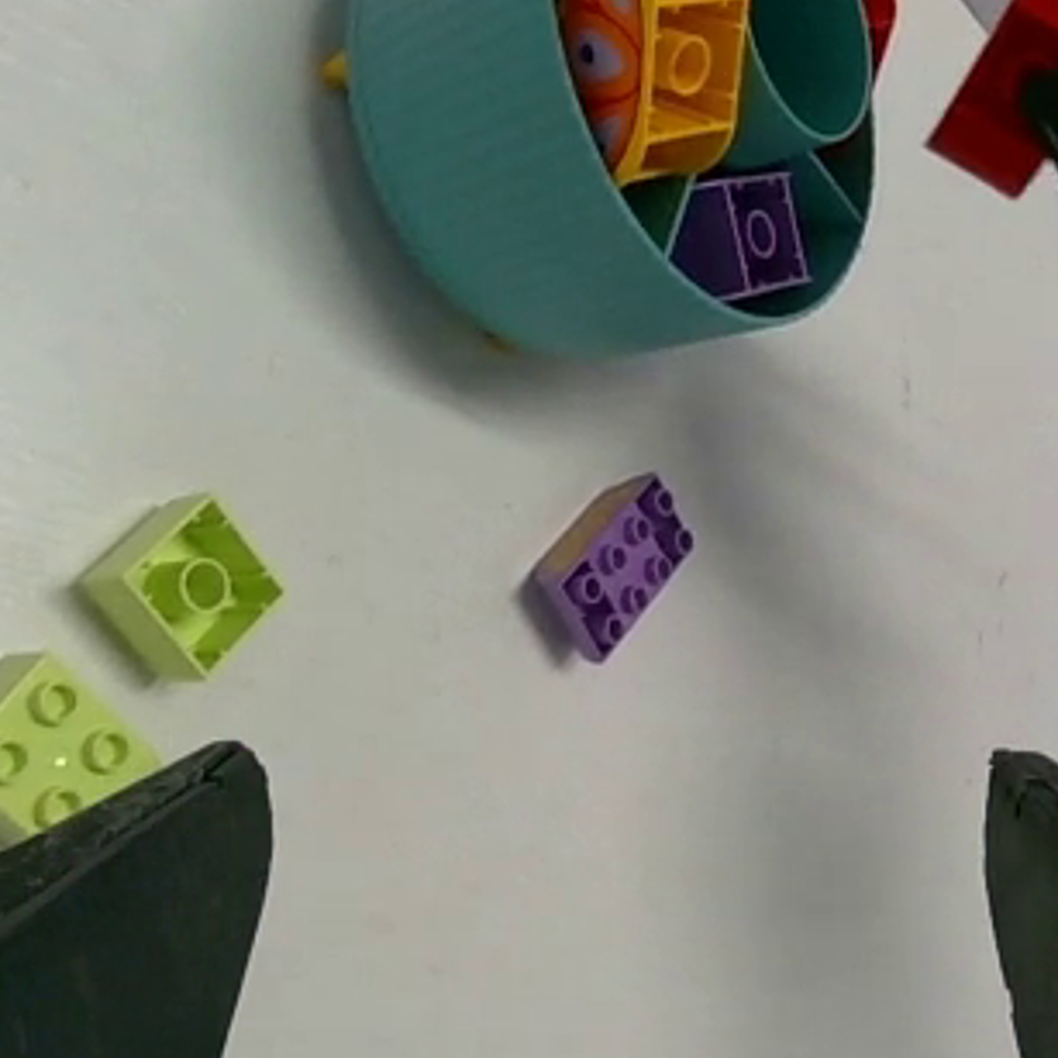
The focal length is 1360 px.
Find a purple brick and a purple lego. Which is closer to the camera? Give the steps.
Purple brick: at (739, 239), depth ≈ 36.6 cm
Purple lego: at (622, 563), depth ≈ 43.3 cm
Compare the depths: 36.6 < 43.3
Closer: purple brick
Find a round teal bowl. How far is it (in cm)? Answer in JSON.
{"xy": [460, 94], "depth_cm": 33.1}
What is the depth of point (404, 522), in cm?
39.1
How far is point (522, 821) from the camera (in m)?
0.422
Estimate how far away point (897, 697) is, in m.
0.608
